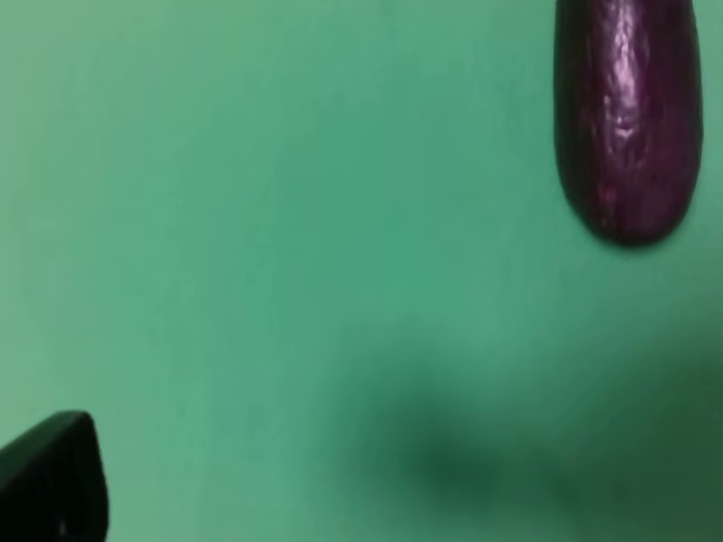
distance gripper fingertips→the eggplant? Tell me briefly. Close to 16.3 centimeters.
